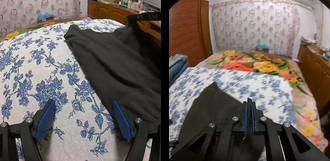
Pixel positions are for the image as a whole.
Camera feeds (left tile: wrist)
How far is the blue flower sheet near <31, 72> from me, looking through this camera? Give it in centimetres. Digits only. 15.4
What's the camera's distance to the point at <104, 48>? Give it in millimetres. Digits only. 179
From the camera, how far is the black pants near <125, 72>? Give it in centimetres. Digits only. 14.2
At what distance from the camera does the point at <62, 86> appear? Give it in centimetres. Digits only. 13.7
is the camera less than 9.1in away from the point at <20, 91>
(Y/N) Y
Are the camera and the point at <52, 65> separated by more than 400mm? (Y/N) N
